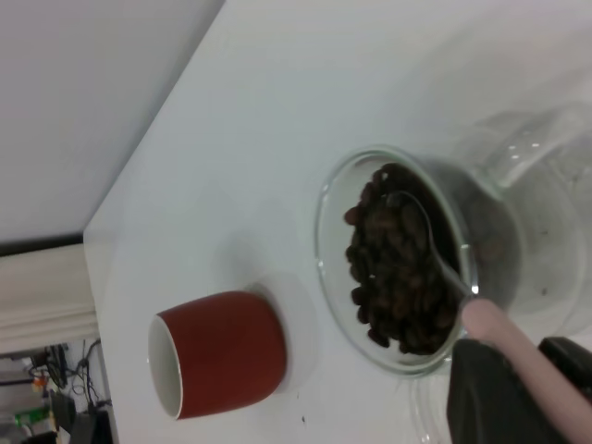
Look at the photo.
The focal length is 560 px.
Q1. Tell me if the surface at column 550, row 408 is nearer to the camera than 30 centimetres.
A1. Yep

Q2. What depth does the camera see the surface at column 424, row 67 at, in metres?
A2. 0.285 metres from the camera.

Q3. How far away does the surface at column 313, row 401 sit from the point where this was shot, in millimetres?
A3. 416 millimetres from the camera.

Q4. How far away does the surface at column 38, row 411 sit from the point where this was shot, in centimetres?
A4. I'd estimate 245.5 centimetres.

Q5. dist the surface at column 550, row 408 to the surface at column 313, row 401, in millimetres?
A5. It's about 313 millimetres.

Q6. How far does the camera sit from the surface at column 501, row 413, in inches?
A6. The depth is 3.7 inches.

